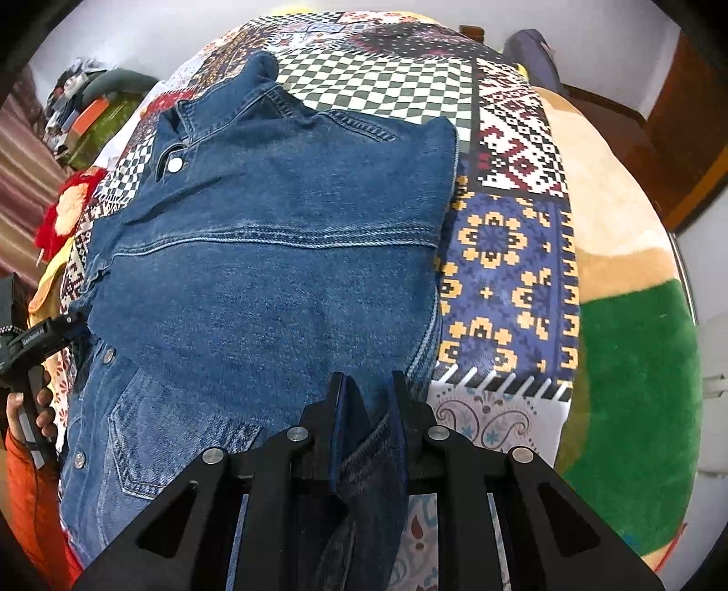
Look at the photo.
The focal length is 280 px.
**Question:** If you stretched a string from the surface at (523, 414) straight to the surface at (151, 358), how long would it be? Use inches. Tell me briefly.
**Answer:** It's about 9 inches.

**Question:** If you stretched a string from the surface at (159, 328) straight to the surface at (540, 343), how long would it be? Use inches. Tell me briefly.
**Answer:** It's about 9 inches.

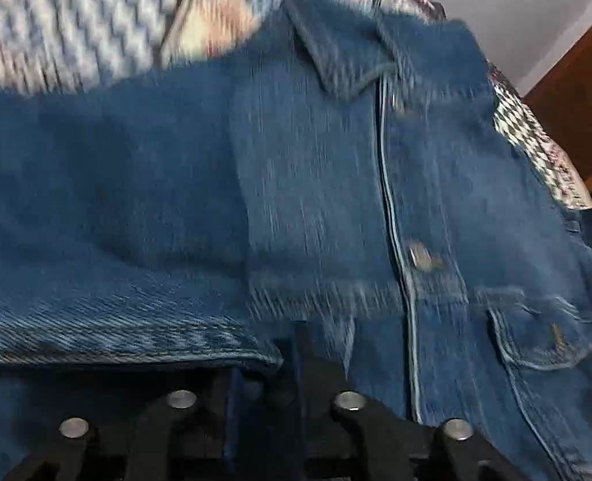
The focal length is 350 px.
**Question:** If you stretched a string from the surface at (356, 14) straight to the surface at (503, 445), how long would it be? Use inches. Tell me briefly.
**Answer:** It's about 11 inches.

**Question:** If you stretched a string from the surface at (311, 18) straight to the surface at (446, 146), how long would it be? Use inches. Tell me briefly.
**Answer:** It's about 5 inches.

